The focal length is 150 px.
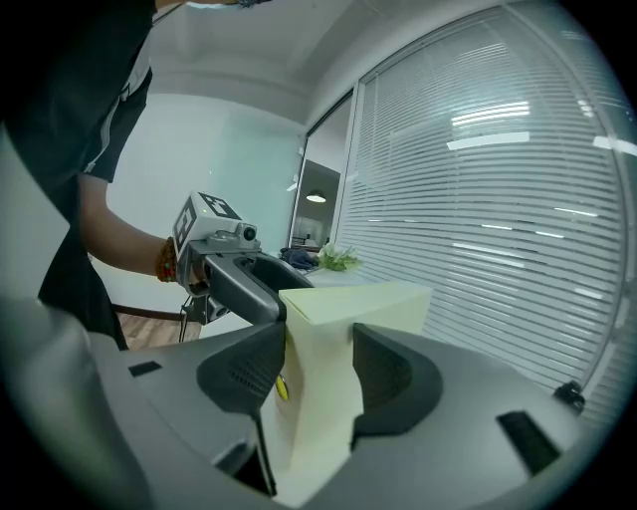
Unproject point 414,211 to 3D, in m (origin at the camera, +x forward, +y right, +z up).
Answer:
(0.485, 0.348, 0.146)

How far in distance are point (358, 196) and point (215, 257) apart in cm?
75.0

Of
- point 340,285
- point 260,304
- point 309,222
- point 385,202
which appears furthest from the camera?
point 309,222

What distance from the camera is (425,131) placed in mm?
430

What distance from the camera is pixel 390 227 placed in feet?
1.869

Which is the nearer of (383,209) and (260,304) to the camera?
(260,304)

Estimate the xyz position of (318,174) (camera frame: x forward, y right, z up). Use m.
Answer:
(2.274, -0.017, 1.245)

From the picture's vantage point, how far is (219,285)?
4.53 inches

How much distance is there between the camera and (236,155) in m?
1.296

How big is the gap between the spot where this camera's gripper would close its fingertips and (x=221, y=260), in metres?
0.098

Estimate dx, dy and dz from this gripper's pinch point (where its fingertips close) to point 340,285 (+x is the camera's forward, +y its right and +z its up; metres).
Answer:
(0.306, 0.068, -0.041)

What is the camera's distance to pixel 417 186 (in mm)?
477

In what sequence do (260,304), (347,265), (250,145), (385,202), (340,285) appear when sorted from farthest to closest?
(250,145), (385,202), (347,265), (340,285), (260,304)

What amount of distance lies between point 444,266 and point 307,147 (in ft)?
6.164

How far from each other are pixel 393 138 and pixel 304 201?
6.472 feet

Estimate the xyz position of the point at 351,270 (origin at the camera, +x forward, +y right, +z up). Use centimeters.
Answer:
(52.6, 11.7, -6.6)

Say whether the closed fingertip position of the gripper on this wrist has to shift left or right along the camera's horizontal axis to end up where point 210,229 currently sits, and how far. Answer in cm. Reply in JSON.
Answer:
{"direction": "left", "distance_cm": 11.4}

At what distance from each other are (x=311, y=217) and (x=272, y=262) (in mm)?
2440

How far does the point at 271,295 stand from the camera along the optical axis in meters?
0.107

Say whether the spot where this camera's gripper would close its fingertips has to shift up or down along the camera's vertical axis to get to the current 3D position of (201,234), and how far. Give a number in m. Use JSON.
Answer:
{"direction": "up", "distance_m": 0.072}

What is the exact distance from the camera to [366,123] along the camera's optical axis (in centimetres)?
72.6

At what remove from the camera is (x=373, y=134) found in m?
0.676

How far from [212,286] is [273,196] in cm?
162.8

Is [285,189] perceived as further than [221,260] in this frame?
Yes

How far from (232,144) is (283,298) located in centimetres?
185.0

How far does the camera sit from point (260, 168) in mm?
1443

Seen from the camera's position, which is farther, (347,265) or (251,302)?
(347,265)
